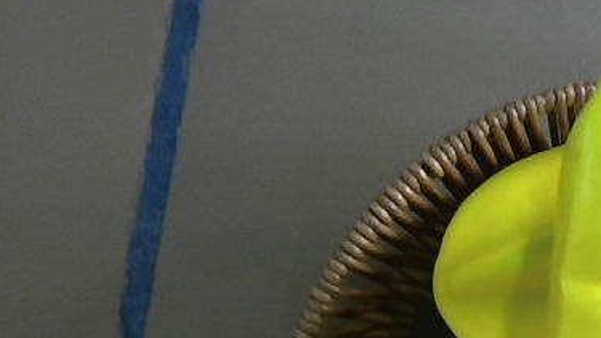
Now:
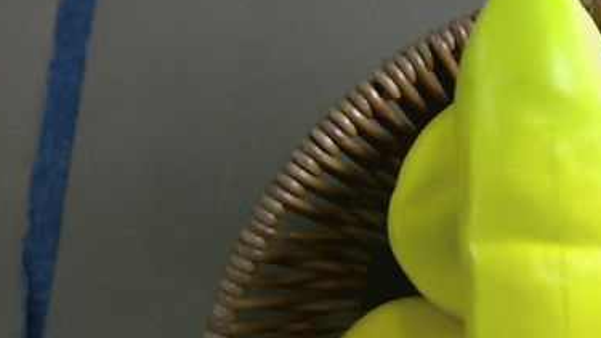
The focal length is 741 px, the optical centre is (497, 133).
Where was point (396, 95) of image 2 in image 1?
[441, 174]
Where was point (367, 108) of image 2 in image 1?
[417, 185]
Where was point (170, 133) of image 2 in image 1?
[246, 204]
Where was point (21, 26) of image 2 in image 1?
[125, 115]
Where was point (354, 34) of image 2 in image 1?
[402, 117]
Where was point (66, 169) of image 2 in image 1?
[159, 235]
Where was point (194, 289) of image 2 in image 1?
out of view
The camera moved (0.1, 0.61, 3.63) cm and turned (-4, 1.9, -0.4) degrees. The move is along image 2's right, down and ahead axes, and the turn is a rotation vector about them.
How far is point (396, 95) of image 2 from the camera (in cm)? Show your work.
Same point in image 1: (441, 174)
Lens distortion: small
Corrected for the turn = (441, 174) rotated by (4, -1.9, 0.4) degrees = (416, 122)
Shift in y = 122 - 95 = 27 px
Pixels from centre = 122 - 133 = -11 px
Depth = (focal length * move down - pixels from centre * move ahead) / shift = (741 * 0.61 - (-11) * 3.63) / 27 = (452.01 - (-39.93)) / 27 = 491.94 / 27 = 18.2 cm
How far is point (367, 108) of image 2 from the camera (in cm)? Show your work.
Same point in image 1: (417, 185)
Lens distortion: small
Corrected for the turn = (417, 185) rotated by (4, -1.9, 0.4) degrees = (392, 133)
Shift in x = 392 - 367 = 25 px
Pixels from centre = 392 - 497 = -105 px
Depth = (focal length * move right - pixels from centre * move ahead) / shift = (741 * 0.1 - (-105) * 3.63) / 25 = (74.1 - (-381.15)) / 25 = 455.25 / 25 = 18.2 cm
